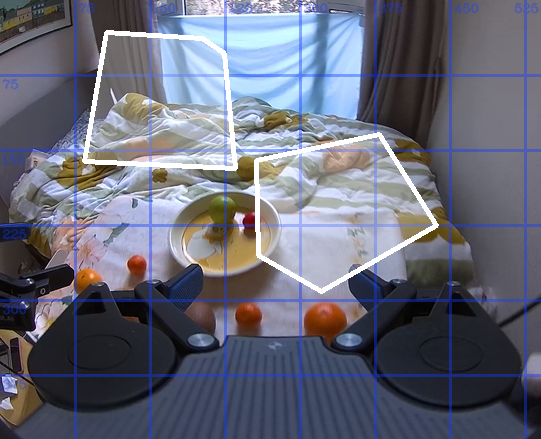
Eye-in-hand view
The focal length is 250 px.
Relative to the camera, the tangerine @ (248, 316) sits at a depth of three hundred eleven millimetres.
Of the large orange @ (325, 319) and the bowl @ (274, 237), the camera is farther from the bowl.
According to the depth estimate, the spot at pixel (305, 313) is three hundred forty-three millimetres from the camera.
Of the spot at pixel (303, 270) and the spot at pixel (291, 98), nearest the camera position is the spot at pixel (303, 270).
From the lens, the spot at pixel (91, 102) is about one thousand two hundred thirty-three millimetres away.
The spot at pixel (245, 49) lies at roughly one thousand three hundred twenty millimetres from the camera.
